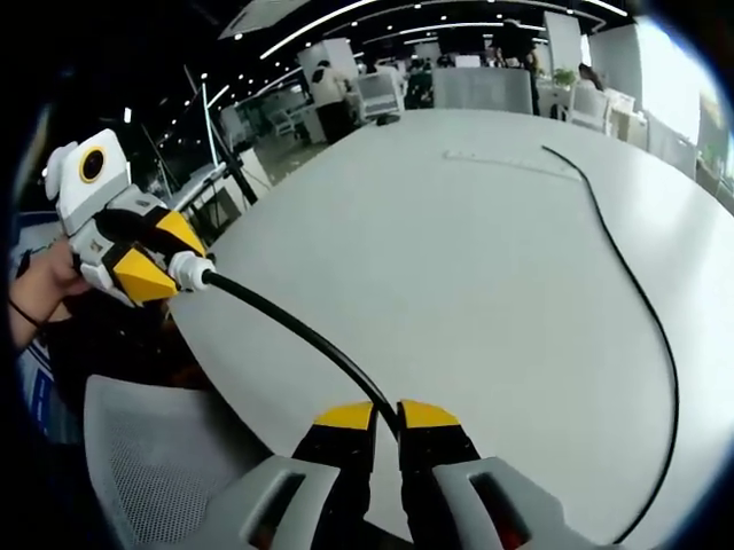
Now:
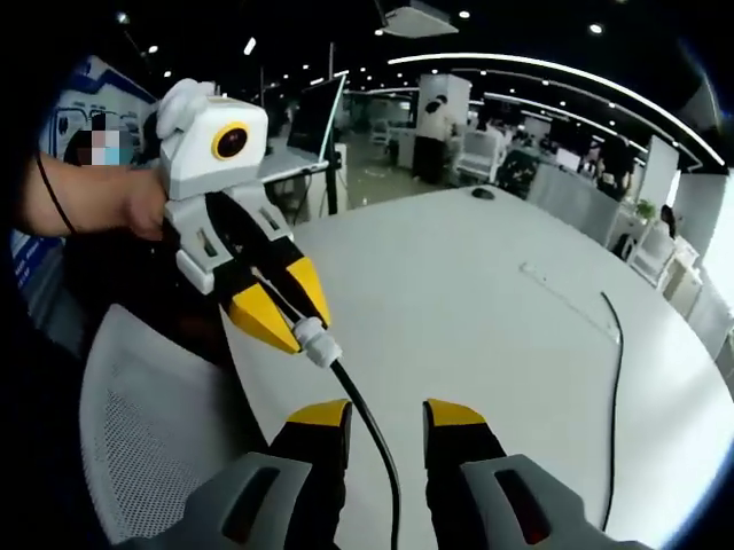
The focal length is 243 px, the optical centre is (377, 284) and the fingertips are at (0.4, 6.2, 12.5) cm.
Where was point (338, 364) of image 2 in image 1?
[218, 278]
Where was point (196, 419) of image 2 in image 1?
[198, 446]
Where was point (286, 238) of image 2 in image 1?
[157, 208]
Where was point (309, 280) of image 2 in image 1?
[177, 226]
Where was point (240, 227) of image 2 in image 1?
[122, 223]
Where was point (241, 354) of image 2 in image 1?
[209, 364]
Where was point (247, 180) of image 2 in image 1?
[122, 189]
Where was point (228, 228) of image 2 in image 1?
[113, 229]
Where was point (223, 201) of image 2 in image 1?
[106, 213]
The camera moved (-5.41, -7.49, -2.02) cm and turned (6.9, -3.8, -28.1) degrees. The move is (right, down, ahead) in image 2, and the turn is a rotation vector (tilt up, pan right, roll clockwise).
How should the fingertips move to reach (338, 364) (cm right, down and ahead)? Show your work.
Same point in image 1: (218, 278)
Lens distortion: too large to triangulate
Depth: about 13.7 cm
Right of the camera: about -2.3 cm
Down from the camera: about 4.7 cm
From the fingertips = (right, down, depth) - fingertips = (-2.3, 4.7, 13.7) - (0.4, 6.2, 12.5) = (-2.7, -1.5, 1.2) cm
Between the fingers? maybe
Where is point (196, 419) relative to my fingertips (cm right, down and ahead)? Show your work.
Same point in image 1: (198, 446)
Lens distortion: too large to triangulate
Depth: about 20.1 cm
Right of the camera: about -22.3 cm
Down from the camera: about 16.6 cm
From the fingertips = (right, down, depth) - fingertips = (-22.3, 16.6, 20.1) - (0.4, 6.2, 12.5) = (-22.7, 10.4, 7.6) cm
Between the fingers? no
